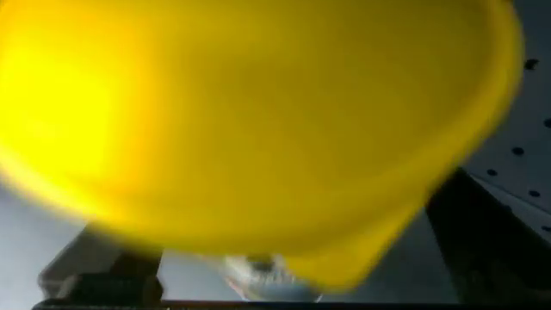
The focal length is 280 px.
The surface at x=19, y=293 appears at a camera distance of 8.7 inches.
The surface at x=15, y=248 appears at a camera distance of 9.4 inches.
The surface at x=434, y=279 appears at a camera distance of 8.6 inches.
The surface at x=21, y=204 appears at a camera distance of 10.3 inches.
